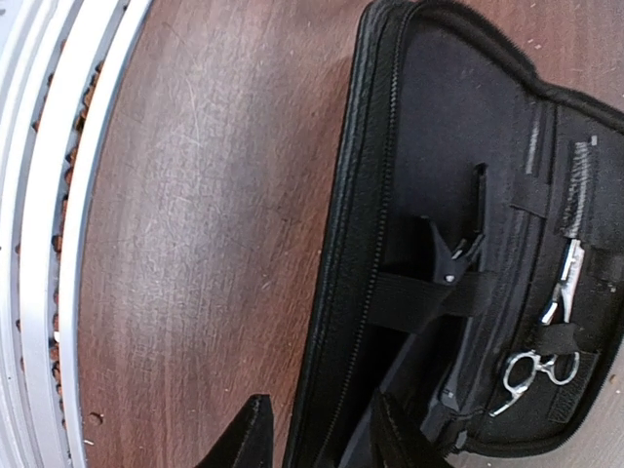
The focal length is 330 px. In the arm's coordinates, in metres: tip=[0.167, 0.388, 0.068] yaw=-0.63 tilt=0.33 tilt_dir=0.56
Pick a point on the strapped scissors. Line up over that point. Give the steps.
Strapped scissors: at (564, 290)
Spot straight below the gripper: (316, 386)
Error right in the image ≈ 0.138 m
Error up in the image ≈ 0.014 m
Image right, in the arm's axes = (cos(yaw), sin(yaw)) = (cos(-0.63), sin(-0.63)) = (0.808, -0.589)
Image up, in the arm's axes = (-sin(yaw), cos(yaw)) = (0.589, 0.808)
Move = error right × image right + error up × image up = 0.138 × (0.808, -0.589) + 0.014 × (0.589, 0.808) = (0.120, -0.070) m
New position = tip + move = (0.167, 0.388) + (0.120, -0.070) = (0.287, 0.318) m
Distance to move = √(0.120² + (-0.070)²) = 0.139 m
Already lined up (within 0.02 m)? 0.139 ≥ 0.02, so no
